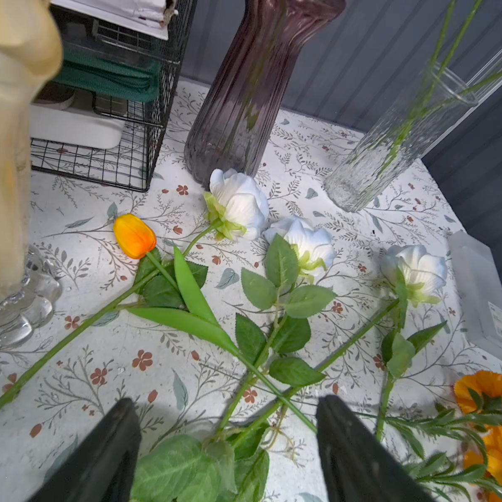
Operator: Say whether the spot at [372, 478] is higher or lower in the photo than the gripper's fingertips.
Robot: Lower.
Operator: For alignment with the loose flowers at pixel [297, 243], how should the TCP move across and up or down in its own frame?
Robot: Right by 8.4 cm, then down by 5.4 cm.
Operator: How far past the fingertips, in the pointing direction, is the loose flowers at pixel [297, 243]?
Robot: 23.4 cm.
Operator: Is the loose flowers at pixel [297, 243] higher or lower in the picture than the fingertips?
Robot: Higher.
